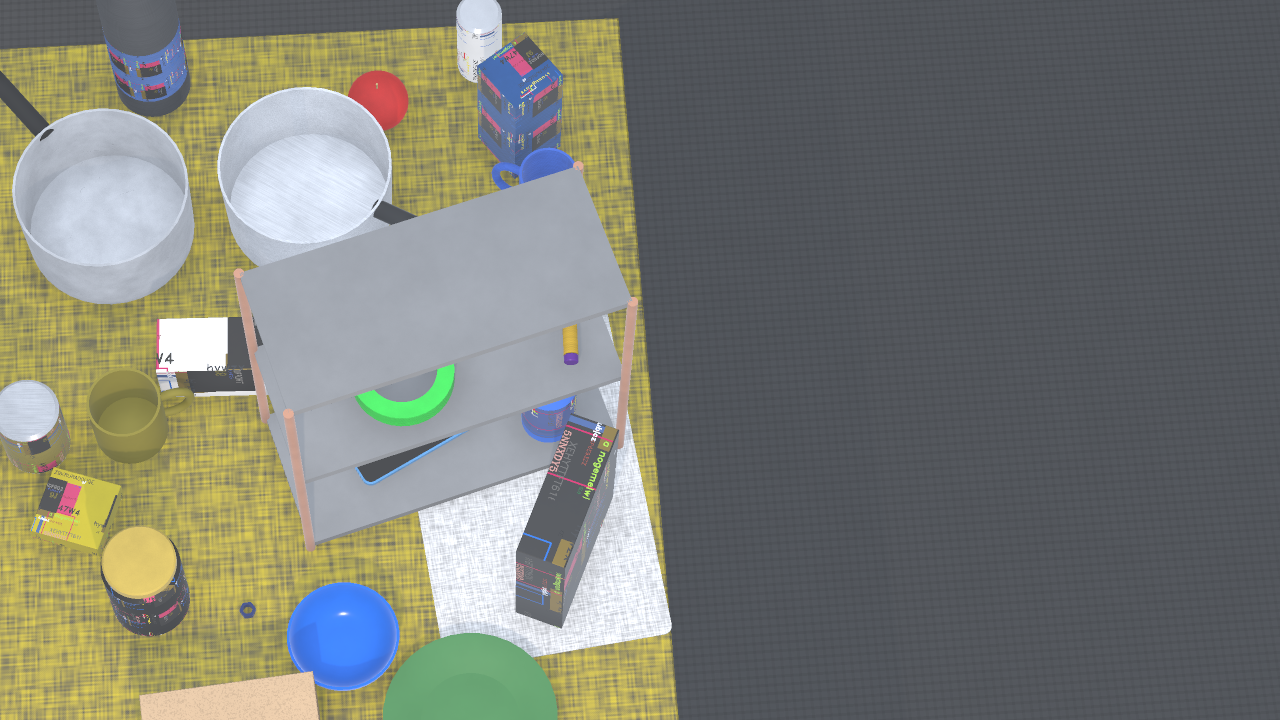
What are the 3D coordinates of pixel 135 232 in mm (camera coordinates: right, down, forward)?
(-593, -150, 3775)

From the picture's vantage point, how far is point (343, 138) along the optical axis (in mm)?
3827

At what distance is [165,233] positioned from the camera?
3.776 meters

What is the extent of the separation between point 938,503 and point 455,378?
124.1 centimetres

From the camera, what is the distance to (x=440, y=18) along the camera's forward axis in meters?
4.815

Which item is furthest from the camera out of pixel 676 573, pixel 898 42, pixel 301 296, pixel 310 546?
pixel 898 42

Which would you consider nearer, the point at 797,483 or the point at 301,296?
the point at 301,296

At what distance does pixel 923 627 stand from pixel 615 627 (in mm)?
965

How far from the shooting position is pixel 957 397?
15.143 feet

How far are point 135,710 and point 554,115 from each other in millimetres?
838

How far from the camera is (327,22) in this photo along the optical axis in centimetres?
480.5

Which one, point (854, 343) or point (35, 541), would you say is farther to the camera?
point (854, 343)

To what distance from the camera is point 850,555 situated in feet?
14.822

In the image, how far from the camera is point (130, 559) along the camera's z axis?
3.477 meters

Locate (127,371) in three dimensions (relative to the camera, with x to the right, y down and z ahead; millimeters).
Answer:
(-578, 13, 3623)

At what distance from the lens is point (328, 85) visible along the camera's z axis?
3.863 meters

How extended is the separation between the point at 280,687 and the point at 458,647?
0.721ft
